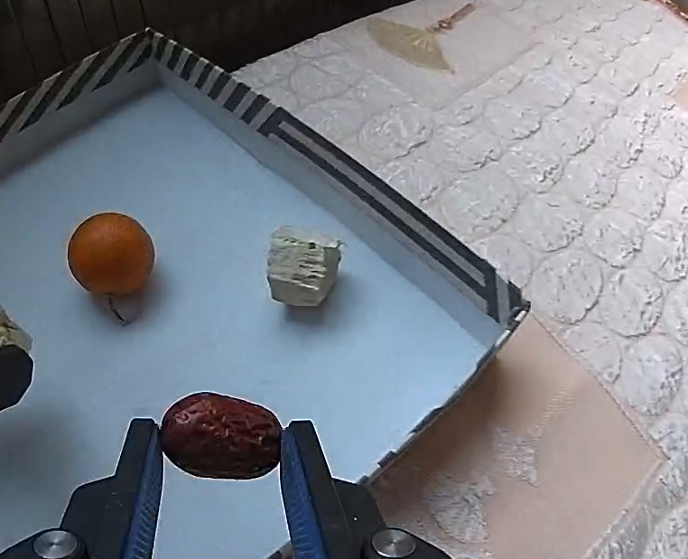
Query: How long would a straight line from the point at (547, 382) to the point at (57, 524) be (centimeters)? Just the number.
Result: 18.6
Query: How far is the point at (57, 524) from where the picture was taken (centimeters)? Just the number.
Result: 15.4
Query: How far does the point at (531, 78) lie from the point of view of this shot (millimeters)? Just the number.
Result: 319
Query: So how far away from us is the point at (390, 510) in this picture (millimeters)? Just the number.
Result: 174
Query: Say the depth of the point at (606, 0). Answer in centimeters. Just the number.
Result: 41.8
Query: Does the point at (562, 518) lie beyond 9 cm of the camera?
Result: yes
